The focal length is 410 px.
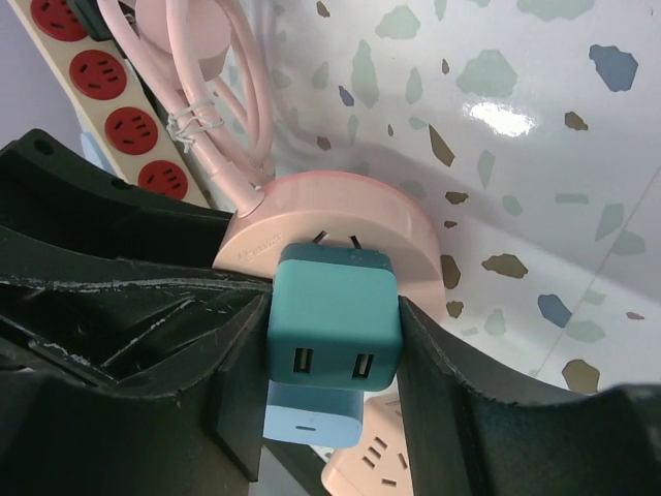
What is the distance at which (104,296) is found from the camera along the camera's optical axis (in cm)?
15.3

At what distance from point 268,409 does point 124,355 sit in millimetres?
69

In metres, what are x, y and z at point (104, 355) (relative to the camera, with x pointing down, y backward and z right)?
(0.042, -0.165, -0.096)

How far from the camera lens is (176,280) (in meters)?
0.153

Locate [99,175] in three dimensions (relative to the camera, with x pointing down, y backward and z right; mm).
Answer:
(-36, -182, -108)

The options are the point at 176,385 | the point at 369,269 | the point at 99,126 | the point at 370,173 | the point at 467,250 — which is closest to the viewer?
the point at 176,385

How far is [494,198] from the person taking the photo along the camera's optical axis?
0.162 metres

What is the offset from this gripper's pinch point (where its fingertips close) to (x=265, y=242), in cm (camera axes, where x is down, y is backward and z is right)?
(-2.2, -0.2, -2.6)

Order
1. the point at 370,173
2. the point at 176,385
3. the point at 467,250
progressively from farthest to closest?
1. the point at 370,173
2. the point at 467,250
3. the point at 176,385

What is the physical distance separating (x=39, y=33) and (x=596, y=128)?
35.1 cm

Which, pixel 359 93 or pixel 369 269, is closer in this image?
pixel 369 269

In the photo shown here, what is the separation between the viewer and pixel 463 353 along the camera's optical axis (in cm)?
8.9

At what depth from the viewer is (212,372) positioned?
0.256 ft

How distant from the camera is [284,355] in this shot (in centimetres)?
11.8

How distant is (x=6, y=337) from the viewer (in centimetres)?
14.7

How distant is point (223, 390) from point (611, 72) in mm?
135

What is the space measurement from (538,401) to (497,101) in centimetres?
12.8

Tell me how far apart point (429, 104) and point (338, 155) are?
0.063 m

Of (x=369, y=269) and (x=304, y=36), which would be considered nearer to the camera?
(x=369, y=269)

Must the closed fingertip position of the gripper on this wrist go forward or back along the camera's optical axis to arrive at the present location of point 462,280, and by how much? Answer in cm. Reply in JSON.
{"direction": "forward", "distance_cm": 4.3}

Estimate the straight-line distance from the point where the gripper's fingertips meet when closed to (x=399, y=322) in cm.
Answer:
3.3

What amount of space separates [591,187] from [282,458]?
51.4 cm

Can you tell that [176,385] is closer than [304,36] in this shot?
Yes

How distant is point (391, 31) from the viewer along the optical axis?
0.160m

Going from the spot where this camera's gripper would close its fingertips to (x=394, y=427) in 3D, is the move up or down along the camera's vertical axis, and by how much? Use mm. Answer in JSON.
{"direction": "down", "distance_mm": 74}

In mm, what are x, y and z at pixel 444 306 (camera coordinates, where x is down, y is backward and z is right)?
(22, -169, 44)

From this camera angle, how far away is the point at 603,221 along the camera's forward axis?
13.7 cm
